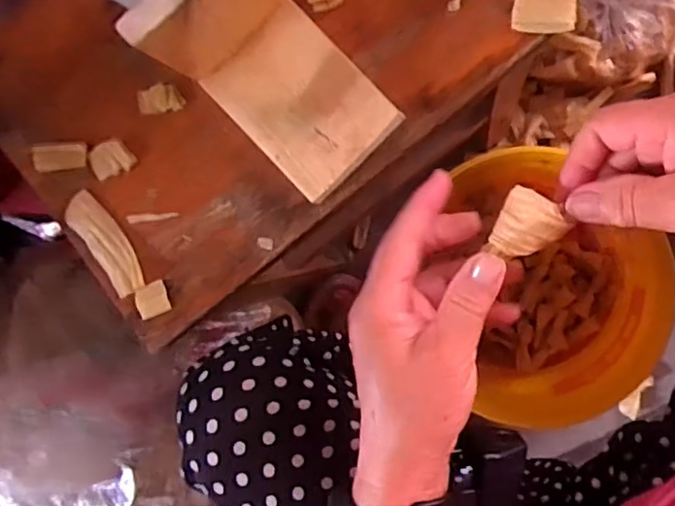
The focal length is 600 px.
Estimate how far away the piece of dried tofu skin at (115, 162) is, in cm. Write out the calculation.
Edges: (91, 170), (133, 153)
Real size: about 2.9 cm
Apparent size = sqrt((133 - 91)^2 + (170 - 153)^2) = 45 px
Distance from the camera = focal length * real size / apparent size = 600 * 2.9 / 45 = 38.7 cm
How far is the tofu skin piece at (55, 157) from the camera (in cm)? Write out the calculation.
Edges: (31, 158), (87, 154)
Real size: about 3.7 cm
Apparent size = sqrt((87 - 31)^2 + (158 - 154)^2) = 56 px
Distance from the camera = focal length * real size / apparent size = 600 * 3.7 / 56 = 39.6 cm
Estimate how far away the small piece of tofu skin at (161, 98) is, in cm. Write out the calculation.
Edges: (138, 107), (185, 99)
Real size: about 3.1 cm
Apparent size = sqrt((185 - 138)^2 + (107 - 99)^2) = 48 px
Distance from the camera = focal length * real size / apparent size = 600 * 3.1 / 48 = 38.8 cm
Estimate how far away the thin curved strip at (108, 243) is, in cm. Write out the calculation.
Edges: (73, 197), (140, 288)
Real size: about 7.4 cm
Apparent size = sqrt((140 - 73)^2 + (288 - 197)^2) = 113 px
Distance from the camera = focal length * real size / apparent size = 600 * 7.4 / 113 = 39.3 cm
